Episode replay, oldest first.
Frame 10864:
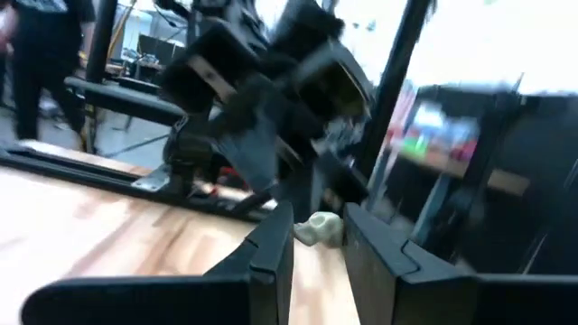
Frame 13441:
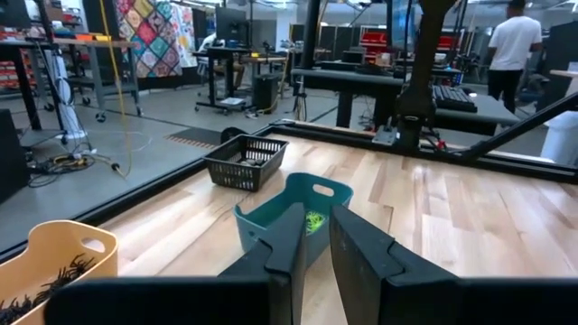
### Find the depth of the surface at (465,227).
about 0.433 meters

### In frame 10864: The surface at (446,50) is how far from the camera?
about 2.776 meters

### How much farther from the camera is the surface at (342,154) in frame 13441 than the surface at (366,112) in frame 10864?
0.463 meters

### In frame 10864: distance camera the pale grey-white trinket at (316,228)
about 0.104 meters

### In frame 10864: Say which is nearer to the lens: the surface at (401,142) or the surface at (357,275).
the surface at (357,275)

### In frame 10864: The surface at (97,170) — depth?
about 0.618 meters

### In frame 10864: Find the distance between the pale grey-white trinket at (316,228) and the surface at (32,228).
about 0.486 meters

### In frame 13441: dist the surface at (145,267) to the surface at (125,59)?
about 5.021 meters

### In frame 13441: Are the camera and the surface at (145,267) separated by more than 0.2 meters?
yes

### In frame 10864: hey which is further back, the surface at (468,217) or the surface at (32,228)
the surface at (468,217)

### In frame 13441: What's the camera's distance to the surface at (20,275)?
about 0.272 meters

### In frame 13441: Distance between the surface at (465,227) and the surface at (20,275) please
about 0.539 meters

